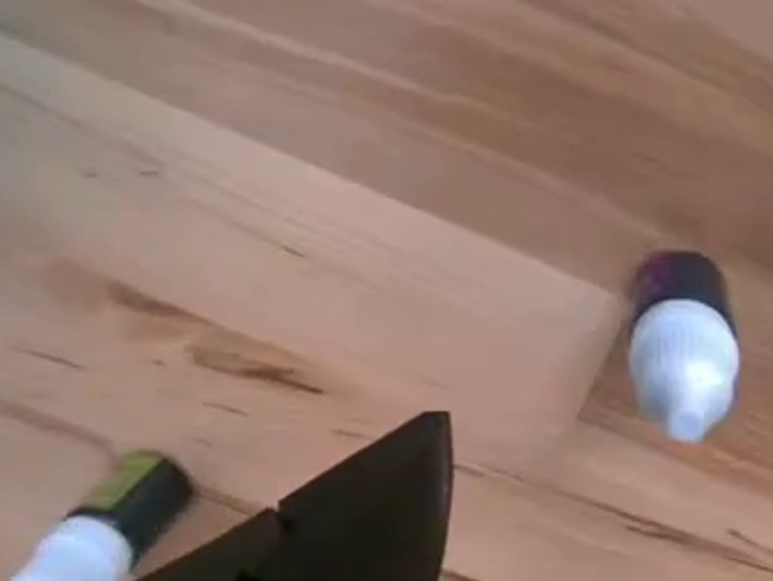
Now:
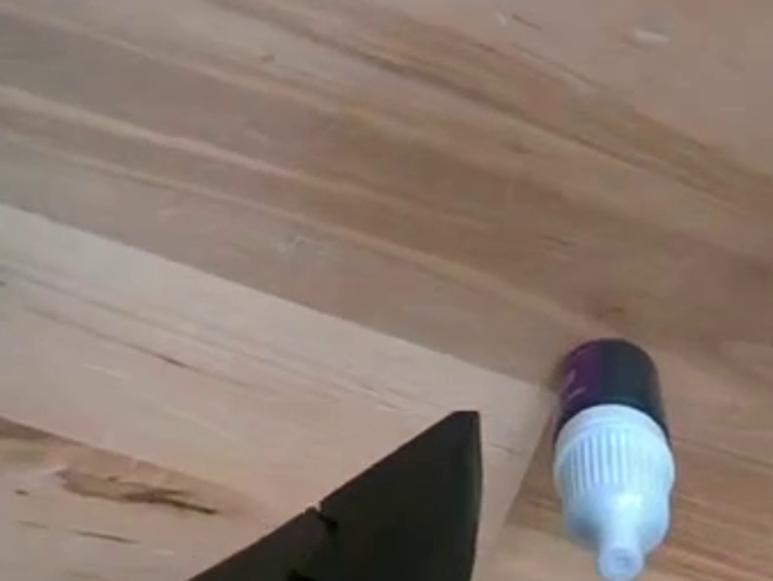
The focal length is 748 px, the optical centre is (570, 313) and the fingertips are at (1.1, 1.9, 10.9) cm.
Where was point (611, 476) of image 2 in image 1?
[683, 356]
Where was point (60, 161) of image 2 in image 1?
[213, 66]
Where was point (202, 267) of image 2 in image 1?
[325, 166]
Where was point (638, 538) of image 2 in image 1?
[705, 407]
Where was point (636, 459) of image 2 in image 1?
[706, 344]
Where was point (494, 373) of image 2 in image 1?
[574, 278]
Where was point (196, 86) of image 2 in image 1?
[331, 0]
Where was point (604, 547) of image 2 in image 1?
[673, 414]
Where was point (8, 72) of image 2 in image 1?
out of view
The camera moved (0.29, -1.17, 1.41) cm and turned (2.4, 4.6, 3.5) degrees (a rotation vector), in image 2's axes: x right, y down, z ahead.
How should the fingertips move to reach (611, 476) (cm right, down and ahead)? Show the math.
In image 1: (683, 356)
Lens distortion: small
With the camera's turn undone = (683, 356) rotated by (-2.4, -4.6, -3.5) degrees = (626, 382)
Disparity in y = 382 − 476 = -94 px
Pixels from centre = 382 − 313 = 69 px
Depth = (focal length × move down − pixels from centre × move ahead) ÷ disparity = (748 × (-1.17) − 69 × 1.41) ÷ (-94) = (-875.16 − 97.29) ÷ (-94) = -972.45 ÷ (-94) = 10.3 cm
Right of the camera = (x − centre x) × depth ÷ focal length = (611 − 570) × 10.3 ÷ 748 = 0.6 cm
Down from the camera = (y − centre y) × depth ÷ focal length = (476 − 313) × 10.3 ÷ 748 = 2.2 cm
From the fingertips = (right, down, depth) − fingertips = (0.6, 2.2, 10.3) − (1.1, 1.9, 10.9) = (-0.5, 0.3, -0.6) cm
Between the fingers? yes
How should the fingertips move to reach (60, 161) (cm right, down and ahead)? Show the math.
In image 1: (213, 66)
Lens distortion: small
With the camera's turn undone = (213, 66) rotated by (-2.4, -4.6, -3.5) degrees = (127, 115)
Disparity in x = 127 − 60 = 67 px
Pixels from centre = 127 − 570 = -443 px
Depth = (focal length × move right − pixels from centre × move ahead) ÷ disparity = (748 × 0.29 − (-443) × 1.41) ÷ 67 = (216.92 − (-624.63)) ÷ 67 = 841.55 ÷ 67 = 12.6 cm
Right of the camera = (x − centre x) × depth ÷ focal length = (60 − 570) × 12.6 ÷ 748 = -8.6 cm
Down from the camera = (y − centre y) × depth ÷ focal length = (161 − 313) × 12.6 ÷ 748 = -2.6 cm
From the fingertips = (right, down, depth) − fingertips = (-8.6, -2.6, 12.6) − (1.1, 1.9, 10.9) = (-9.7, -4.5, 1.7) cm
Between the fingers? no
